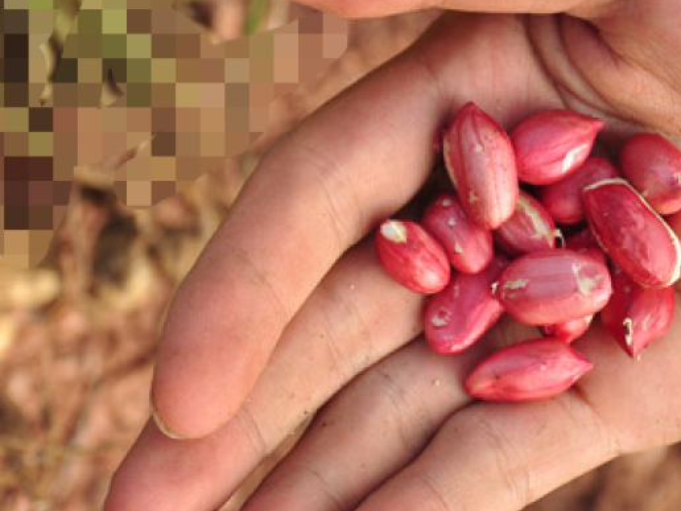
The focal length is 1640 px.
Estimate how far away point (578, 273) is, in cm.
23.5
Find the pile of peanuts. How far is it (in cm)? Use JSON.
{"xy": [548, 260], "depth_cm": 23.7}
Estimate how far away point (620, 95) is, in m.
0.248
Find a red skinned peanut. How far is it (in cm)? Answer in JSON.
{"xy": [527, 371], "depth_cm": 23.5}
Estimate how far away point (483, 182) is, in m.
0.235
